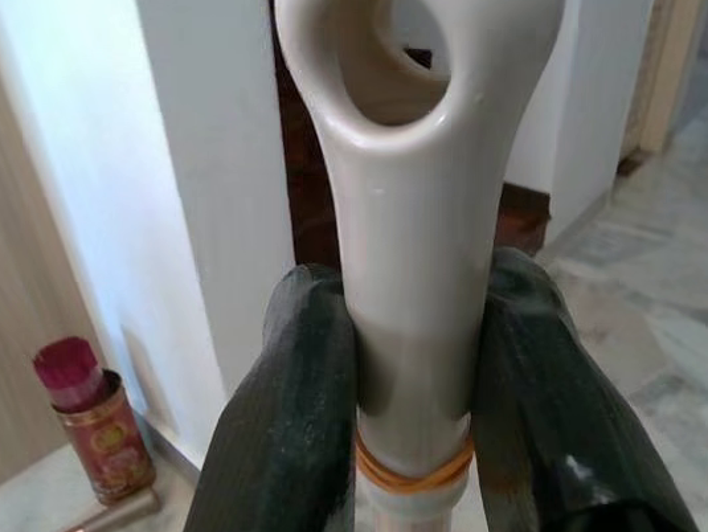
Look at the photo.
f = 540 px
- For this image, determine the depth of pixel (176, 11). Answer in centimeters.
- 49.5 cm.
- Can you tell if pixel (330, 154) is closer to the camera than pixel (119, 364)? (yes/no)
- Yes.
- Pixel (703, 388) is how far from pixel (119, 364), in centimeters?
- 115.3 cm.
- Pixel (320, 102) and pixel (134, 23): which of them is farther from the lens?
- Pixel (134, 23).
- depth of pixel (430, 244)
Answer in centimeters.
- 6.7 cm.
- Say how far pixel (176, 11) is from pixel (430, 244). Answer in centimeters.
- 51.6 cm.
- Based on this photo, what's the distance between pixel (330, 154) and pixel (134, 23), in centimeters?
- 49.9 cm.
- From this vantage point, how far off is pixel (703, 388), in centimeters?
- 109.9 cm.
